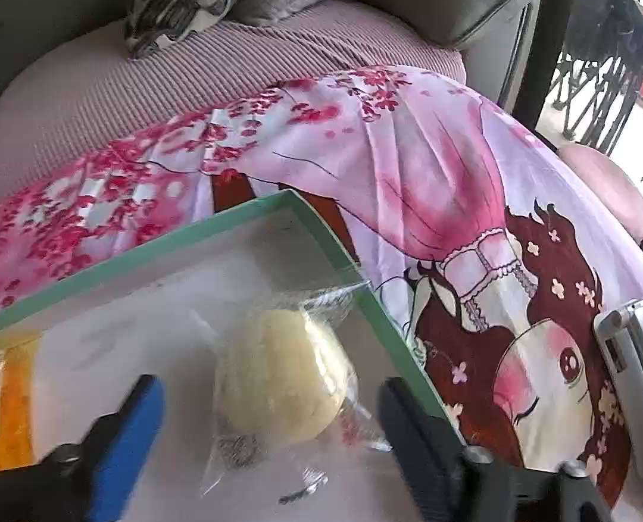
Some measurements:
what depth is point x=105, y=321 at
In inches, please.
7.3in
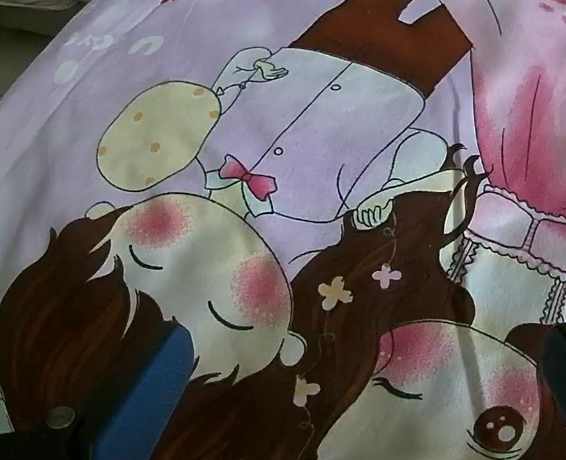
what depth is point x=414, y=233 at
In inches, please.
6.8in
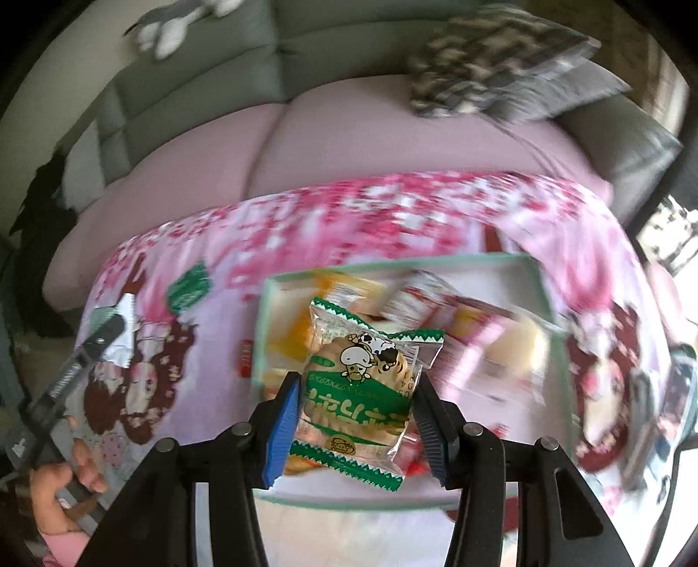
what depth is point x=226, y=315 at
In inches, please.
12.2in
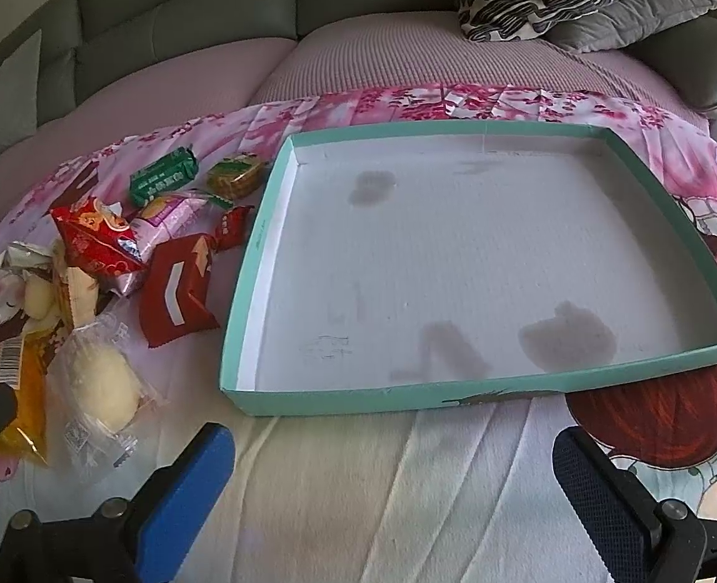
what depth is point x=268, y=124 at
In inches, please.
15.8in
